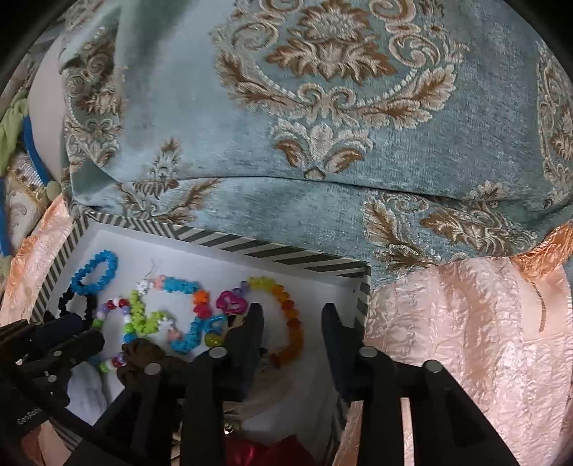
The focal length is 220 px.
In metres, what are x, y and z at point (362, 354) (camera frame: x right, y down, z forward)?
(0.029, 0.039, 0.076)

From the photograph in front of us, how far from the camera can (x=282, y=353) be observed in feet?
0.423

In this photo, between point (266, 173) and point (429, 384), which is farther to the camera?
point (266, 173)

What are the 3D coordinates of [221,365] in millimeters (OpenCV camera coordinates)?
(-25, 41, 72)

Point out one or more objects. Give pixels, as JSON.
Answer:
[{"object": "yellow-to-orange bead bracelet", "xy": [289, 315]}, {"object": "blue bead bracelet", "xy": [94, 274]}]

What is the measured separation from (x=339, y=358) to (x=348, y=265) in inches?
2.54

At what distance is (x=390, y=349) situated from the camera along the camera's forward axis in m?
0.118

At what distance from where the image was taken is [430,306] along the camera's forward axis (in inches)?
5.01

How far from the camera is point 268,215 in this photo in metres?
0.185

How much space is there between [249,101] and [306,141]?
6.1cm

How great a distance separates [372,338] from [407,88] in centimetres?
18.6

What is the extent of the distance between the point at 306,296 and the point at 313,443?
101 millimetres

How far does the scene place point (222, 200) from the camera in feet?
0.615

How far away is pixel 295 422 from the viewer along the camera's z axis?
0.342 feet

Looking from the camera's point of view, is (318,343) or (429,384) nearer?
(429,384)

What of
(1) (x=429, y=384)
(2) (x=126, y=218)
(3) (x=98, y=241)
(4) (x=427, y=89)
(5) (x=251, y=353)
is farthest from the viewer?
(3) (x=98, y=241)

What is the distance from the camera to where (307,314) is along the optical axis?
14.4 cm

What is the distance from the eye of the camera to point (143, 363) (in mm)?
111
